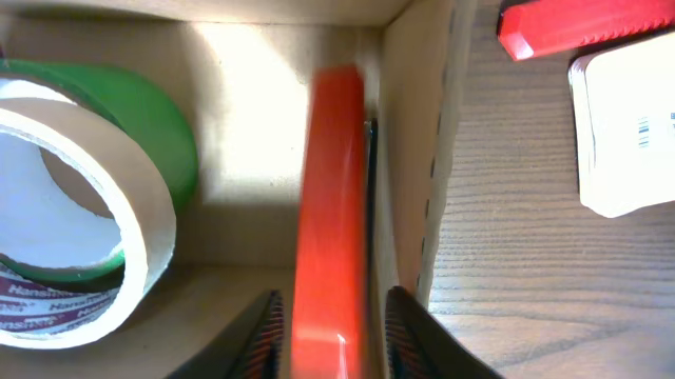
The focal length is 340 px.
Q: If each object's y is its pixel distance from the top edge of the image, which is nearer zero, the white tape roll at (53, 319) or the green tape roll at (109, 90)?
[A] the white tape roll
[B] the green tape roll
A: [B] the green tape roll
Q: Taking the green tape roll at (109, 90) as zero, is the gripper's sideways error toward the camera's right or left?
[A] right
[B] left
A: [A] right
